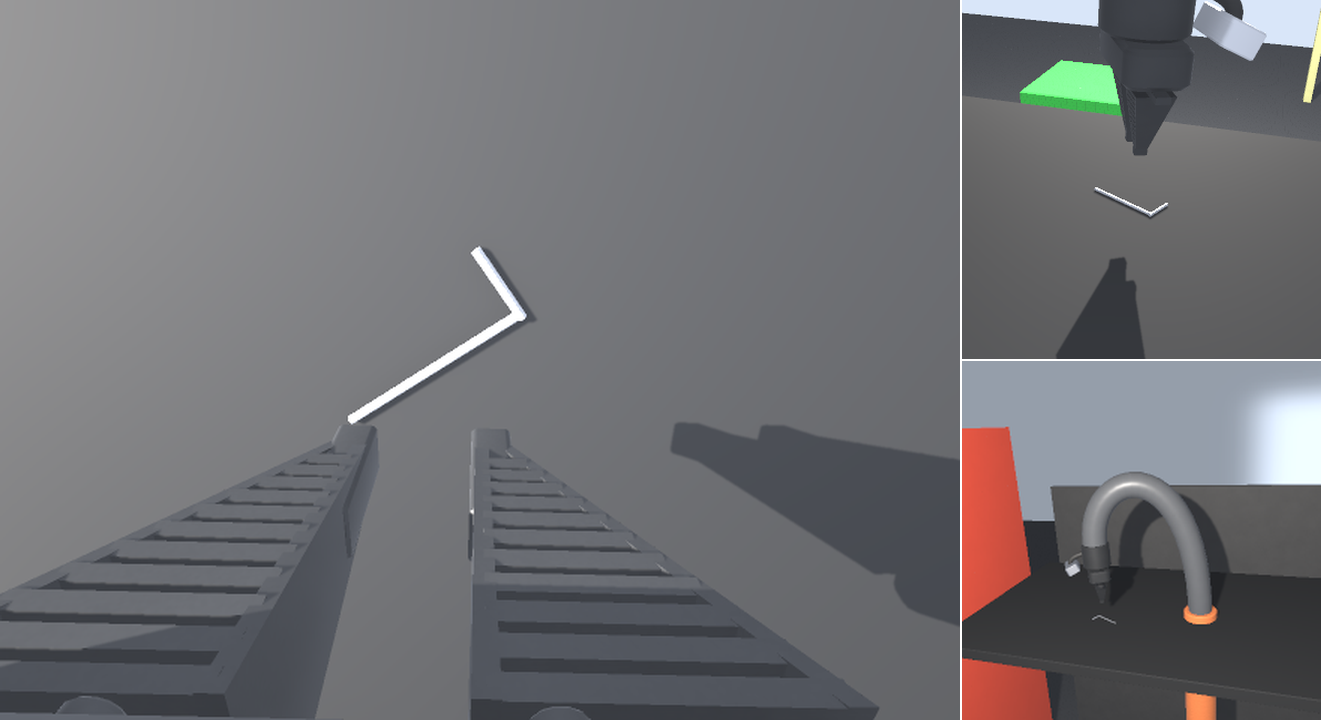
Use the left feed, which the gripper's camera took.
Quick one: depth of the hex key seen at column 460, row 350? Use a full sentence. The distance between the lens and the hex key seen at column 460, row 350 is 15.9 centimeters.
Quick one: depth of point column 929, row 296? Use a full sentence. The distance between the lens and point column 929, row 296 is 15.2 centimeters.
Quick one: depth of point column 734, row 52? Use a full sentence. The distance between the lens and point column 734, row 52 is 12.7 centimeters.
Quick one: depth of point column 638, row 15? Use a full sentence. The distance between the lens and point column 638, row 15 is 12.4 centimeters.
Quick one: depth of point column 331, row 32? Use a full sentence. The distance between the lens and point column 331, row 32 is 12.6 centimeters.
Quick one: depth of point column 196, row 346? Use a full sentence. The distance between the lens and point column 196, row 346 is 16.3 centimeters.
